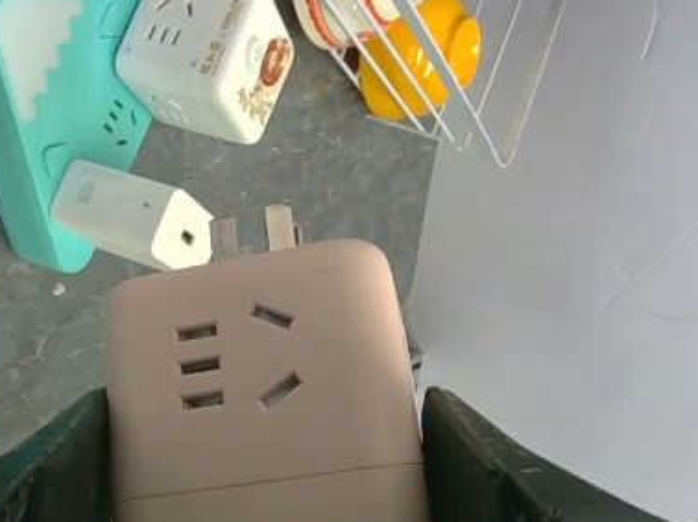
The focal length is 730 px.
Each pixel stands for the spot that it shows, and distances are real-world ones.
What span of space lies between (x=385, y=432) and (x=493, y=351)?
0.70 meters

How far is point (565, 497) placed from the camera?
89 millimetres

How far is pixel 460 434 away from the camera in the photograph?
4.49 inches

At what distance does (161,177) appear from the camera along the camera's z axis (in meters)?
0.42

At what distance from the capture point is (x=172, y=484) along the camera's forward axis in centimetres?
12.0

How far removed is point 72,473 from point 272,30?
0.873ft

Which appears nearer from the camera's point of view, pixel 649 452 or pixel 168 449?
pixel 168 449

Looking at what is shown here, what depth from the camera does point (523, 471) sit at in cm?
9.7

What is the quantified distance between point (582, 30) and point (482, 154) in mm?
146

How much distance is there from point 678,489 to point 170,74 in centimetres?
65.6

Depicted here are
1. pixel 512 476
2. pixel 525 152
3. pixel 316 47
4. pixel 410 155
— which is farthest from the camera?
pixel 525 152

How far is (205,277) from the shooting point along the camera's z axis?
135 millimetres

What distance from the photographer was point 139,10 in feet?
1.06

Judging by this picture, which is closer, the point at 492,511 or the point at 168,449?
the point at 492,511

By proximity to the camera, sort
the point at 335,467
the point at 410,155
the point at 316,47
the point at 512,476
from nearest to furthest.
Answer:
the point at 512,476
the point at 335,467
the point at 316,47
the point at 410,155

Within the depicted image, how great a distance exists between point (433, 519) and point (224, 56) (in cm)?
23.1

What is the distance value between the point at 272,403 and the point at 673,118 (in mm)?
663

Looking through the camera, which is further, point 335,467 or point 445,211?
point 445,211

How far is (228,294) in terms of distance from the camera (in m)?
0.13

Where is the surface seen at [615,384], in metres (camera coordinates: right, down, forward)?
(0.267, 0.125, 0.746)

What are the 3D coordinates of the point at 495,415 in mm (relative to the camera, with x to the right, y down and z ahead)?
(162, 174, 814)

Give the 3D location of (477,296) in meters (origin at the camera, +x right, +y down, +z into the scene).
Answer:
(0.138, 0.039, 0.805)

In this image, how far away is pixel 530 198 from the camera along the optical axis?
29.97 inches
